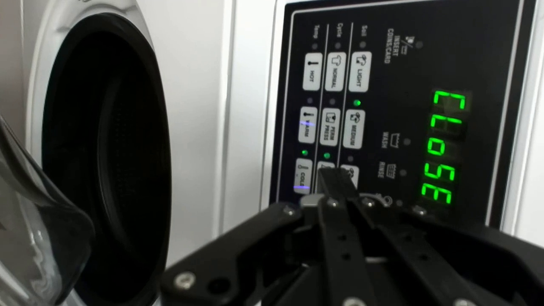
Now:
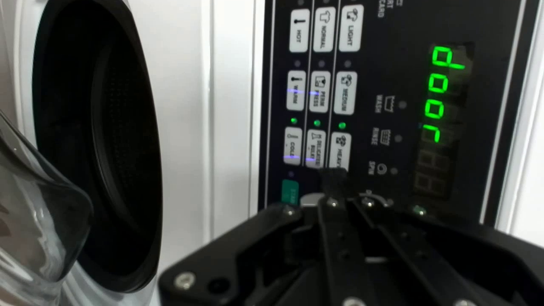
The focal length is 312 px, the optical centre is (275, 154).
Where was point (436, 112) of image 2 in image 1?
[437, 149]
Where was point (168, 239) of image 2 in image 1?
hidden
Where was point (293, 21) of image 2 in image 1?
[307, 63]
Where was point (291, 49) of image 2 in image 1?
[304, 87]
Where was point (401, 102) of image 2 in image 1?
[406, 139]
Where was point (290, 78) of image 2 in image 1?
[303, 113]
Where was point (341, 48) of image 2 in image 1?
[350, 89]
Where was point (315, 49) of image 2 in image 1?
[327, 88]
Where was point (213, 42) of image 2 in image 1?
[230, 78]
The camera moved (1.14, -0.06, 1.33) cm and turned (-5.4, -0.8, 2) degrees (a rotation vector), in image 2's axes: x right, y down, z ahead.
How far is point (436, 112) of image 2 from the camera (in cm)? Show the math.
In image 1: (437, 149)
Lens distortion: small
With the camera's turn undone = (437, 149) rotated by (5.4, 0.8, -2) degrees = (443, 113)
Shift in x = 443 - 436 = 7 px, too small to triangulate
Depth by eye: about 16.4 cm
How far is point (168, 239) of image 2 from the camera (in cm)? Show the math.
In image 1: hidden, so can't triangulate
Depth by eye: about 30.5 cm
